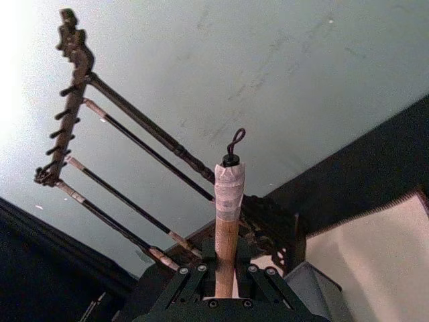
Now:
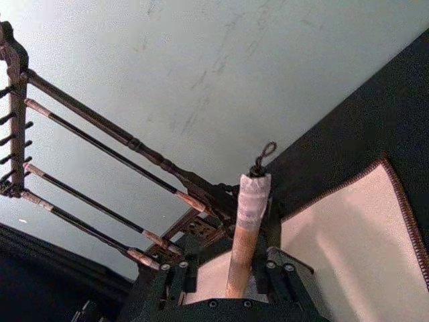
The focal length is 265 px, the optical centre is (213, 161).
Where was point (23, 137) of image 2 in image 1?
[71, 131]
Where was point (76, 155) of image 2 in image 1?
[104, 150]
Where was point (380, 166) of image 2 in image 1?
[415, 196]
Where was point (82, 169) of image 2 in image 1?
[107, 164]
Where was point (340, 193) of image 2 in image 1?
[372, 217]
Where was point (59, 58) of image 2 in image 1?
[104, 58]
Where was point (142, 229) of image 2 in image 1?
[169, 230]
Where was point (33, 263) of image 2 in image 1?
[45, 249]
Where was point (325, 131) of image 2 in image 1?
[355, 155]
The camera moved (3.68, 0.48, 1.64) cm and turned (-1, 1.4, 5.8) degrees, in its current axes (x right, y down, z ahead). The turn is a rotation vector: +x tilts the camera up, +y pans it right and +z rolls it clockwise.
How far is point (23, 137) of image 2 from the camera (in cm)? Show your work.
Match in image 1: (71, 131)
Lens distortion: small
Without the rotation = (71, 131) rotated by (1, -1.4, -5.8) degrees = (60, 141)
Parallax in x = 60 - 23 = 37 px
Pixels from centre = 60 - 213 = -153 px
Depth = (focal length · move right - pixels from centre · move ahead) / parallax = (265 · 3.68 - (-153) · 1.64) / 37 = (975.2 - (-250.92)) / 37 = 1226.12 / 37 = 33.1 cm
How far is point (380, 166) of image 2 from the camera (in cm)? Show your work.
Match in image 1: (415, 196)
Lens distortion: small
Without the rotation = (415, 196) rotated by (1, -1.4, -5.8) degrees = (407, 171)
Parallax in x = 407 - 380 = 27 px
Pixels from centre = 407 - 213 = 194 px
Depth = (focal length · move right - pixels from centre · move ahead) / parallax = (265 · 3.68 - 194 · 1.64) / 27 = (975.2 - 318.16) / 27 = 657.04 / 27 = 24.3 cm
